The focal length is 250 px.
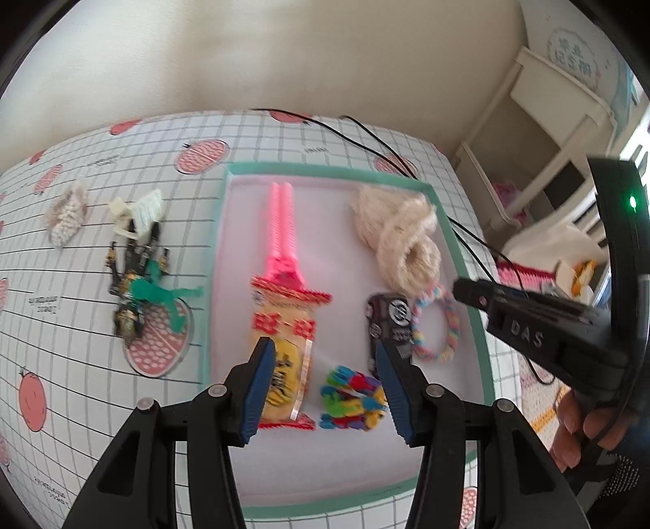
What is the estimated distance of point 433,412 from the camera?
68 millimetres

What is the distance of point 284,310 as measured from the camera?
0.517 ft

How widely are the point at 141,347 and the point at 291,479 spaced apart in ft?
0.505

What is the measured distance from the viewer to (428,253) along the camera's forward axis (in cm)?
21.9

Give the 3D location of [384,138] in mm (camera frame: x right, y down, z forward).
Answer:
(98, -221, 339)

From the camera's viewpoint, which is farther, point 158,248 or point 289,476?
point 158,248

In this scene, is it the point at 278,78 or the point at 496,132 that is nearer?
the point at 278,78

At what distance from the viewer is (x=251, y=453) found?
14.3 cm

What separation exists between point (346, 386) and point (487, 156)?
548 millimetres

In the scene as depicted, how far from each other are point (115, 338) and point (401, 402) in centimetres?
21.5

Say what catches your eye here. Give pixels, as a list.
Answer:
- pastel braided ring [437, 325]
- beaded pouch [67, 215]

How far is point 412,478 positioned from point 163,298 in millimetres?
236

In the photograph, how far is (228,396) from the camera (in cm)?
7.2

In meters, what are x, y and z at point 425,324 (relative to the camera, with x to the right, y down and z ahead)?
(0.096, 0.040, 0.213)

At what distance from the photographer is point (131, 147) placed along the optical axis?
24.3cm

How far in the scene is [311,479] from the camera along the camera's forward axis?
0.466ft

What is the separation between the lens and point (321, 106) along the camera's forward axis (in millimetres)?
372

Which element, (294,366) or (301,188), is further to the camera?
(301,188)
